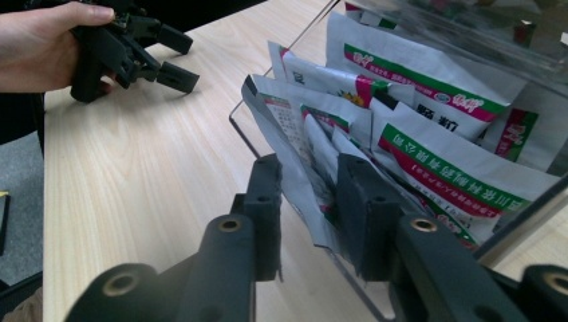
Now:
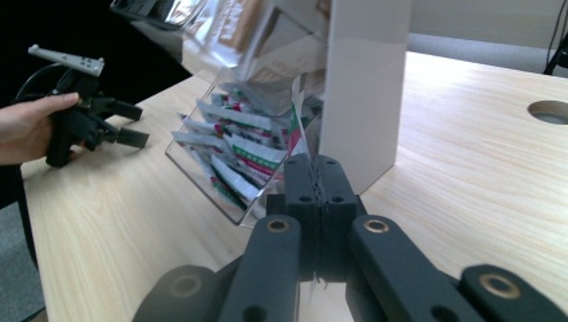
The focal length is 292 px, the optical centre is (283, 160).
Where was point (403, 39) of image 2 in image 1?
out of view
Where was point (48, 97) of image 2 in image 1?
[72, 4]
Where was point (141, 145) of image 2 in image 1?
[187, 89]
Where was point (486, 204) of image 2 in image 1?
out of view
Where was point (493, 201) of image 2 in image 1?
out of view
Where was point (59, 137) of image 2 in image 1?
[86, 64]
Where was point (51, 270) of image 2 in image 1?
[57, 249]
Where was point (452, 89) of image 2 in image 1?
out of view
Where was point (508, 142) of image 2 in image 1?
out of view
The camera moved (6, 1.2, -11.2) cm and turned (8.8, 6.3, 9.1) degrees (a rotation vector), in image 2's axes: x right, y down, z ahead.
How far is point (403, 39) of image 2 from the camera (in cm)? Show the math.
In image 1: out of view, so can't triangulate
Depth: about 22.6 cm
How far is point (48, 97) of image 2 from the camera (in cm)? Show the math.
In image 1: (72, 4)
Lens distortion: small
With the camera's turn undone = (72, 4) rotated by (-8.8, -6.3, -9.1) degrees = (14, 84)
Disparity in x = 14 - 48 = -34 px
Pixels from centre = 14 - 283 = -269 px
Depth = (focal length * move right - pixels from centre * move ahead) / disparity = (292 * 6 - (-269) * (-11.2)) / (-34) = (1752 - 3012.8) / (-34) = -1260.8 / (-34) = 37.1 cm
